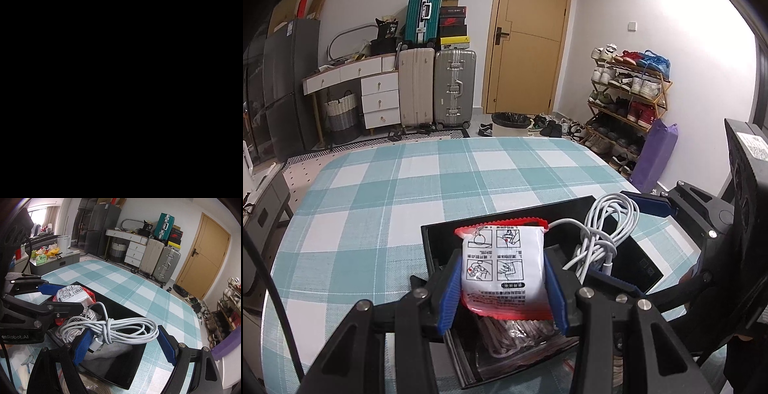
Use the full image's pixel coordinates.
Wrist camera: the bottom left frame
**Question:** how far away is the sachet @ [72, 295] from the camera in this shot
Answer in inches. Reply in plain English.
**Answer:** Roughly 4.6 inches from the viewpoint.

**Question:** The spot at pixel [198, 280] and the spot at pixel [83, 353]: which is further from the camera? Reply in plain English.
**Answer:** I'd go with the spot at pixel [198, 280].

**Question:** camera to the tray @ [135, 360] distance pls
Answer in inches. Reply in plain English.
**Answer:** Depth: 4.1 inches.

